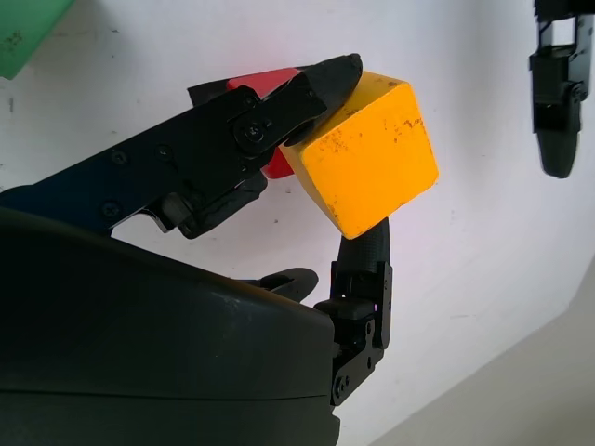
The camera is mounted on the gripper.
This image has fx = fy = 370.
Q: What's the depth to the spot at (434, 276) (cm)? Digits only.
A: 45.0
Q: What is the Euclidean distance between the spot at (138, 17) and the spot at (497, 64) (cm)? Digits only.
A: 29.7
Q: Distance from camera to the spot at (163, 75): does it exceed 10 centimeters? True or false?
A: true
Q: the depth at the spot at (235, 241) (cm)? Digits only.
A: 27.6
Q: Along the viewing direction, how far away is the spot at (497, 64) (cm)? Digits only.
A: 32.5
